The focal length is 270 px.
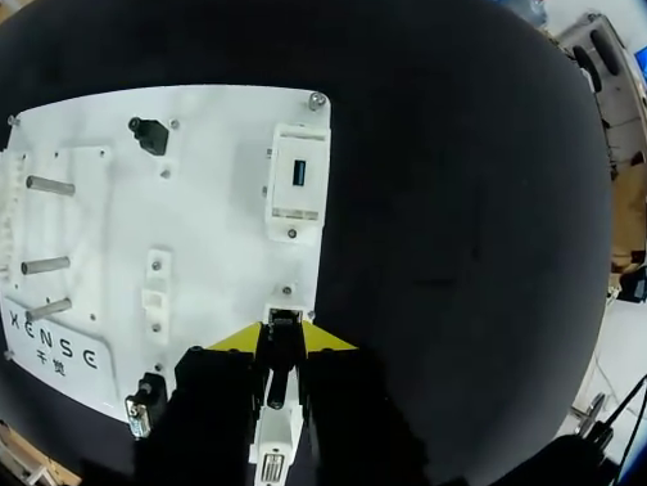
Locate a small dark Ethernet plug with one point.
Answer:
(280, 349)

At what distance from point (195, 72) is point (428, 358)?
256 millimetres

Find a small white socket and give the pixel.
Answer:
[284, 314]

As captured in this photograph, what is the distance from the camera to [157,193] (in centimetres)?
13.7

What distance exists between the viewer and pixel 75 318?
0.13 metres

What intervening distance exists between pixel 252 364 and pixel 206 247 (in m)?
0.09

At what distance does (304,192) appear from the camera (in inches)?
5.10

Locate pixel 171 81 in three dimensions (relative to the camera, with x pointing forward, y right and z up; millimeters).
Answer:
(138, -100, 109)

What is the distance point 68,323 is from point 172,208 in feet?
0.43

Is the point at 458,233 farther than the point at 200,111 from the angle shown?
Yes

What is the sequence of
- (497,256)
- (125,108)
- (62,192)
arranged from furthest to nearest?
1. (497,256)
2. (125,108)
3. (62,192)

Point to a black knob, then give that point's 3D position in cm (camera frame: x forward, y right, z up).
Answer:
(150, 134), at (10.2, -8.1, 5.1)

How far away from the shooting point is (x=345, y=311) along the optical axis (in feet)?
0.54

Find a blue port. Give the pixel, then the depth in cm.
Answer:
(297, 178), 12.9 cm

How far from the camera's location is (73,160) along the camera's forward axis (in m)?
0.12

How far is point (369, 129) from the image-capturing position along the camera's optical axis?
0.16 metres

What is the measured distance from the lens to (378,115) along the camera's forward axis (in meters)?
0.16

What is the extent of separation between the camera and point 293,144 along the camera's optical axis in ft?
0.42

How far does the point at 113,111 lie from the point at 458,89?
255mm

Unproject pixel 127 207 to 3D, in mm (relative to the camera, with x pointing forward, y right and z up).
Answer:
(134, -119, 20)

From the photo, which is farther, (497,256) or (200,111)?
(497,256)
